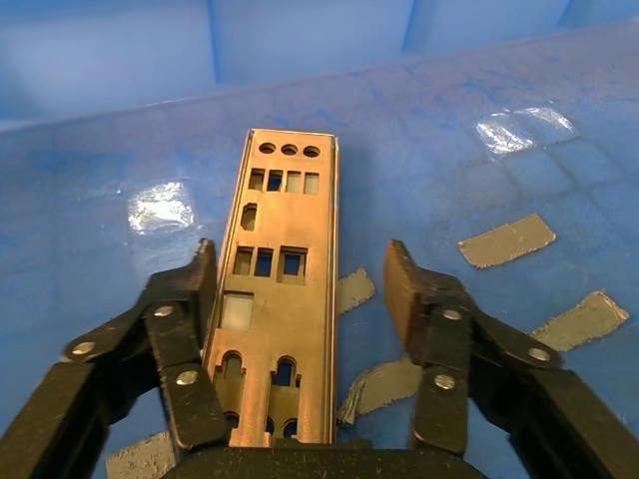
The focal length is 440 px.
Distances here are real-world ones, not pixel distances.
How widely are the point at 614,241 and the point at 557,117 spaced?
0.345 ft

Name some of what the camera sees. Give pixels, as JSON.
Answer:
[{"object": "plate", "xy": [281, 288]}]

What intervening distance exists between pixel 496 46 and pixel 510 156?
4.94 inches

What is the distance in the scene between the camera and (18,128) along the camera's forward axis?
0.270m

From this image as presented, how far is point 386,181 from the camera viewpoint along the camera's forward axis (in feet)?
0.871

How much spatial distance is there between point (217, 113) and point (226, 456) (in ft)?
0.850

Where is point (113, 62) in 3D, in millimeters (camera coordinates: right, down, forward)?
(-129, -111, 261)

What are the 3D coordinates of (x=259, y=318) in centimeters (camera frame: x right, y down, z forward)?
(-2.7, 3.4, 18.6)

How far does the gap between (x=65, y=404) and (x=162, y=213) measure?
0.166 meters

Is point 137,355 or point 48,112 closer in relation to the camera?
point 137,355

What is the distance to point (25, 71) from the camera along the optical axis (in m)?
0.247

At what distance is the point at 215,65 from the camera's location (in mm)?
287

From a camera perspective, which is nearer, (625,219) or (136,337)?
(136,337)

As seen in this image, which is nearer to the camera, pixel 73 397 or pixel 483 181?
pixel 73 397

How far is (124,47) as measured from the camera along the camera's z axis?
0.257 m

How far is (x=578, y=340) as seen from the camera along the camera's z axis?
0.696ft

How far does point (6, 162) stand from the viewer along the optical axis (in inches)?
10.00

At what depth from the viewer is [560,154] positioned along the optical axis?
29.0 cm
